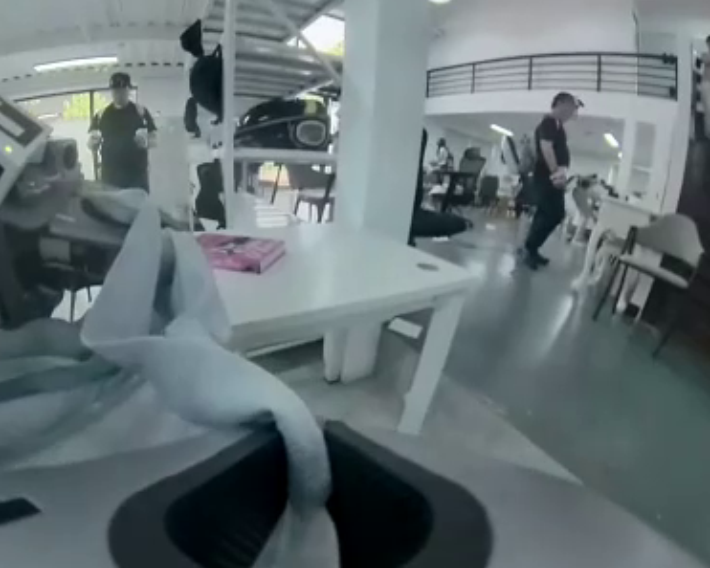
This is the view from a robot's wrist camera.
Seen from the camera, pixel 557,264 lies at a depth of 2898 millimeters.
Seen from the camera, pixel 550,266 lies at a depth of 2810 millimeters.
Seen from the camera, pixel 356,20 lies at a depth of 838 millimeters.
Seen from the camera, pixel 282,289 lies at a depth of 512 millimeters.
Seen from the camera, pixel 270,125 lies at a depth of 1057 millimeters.
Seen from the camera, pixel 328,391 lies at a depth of 1319 millimeters.
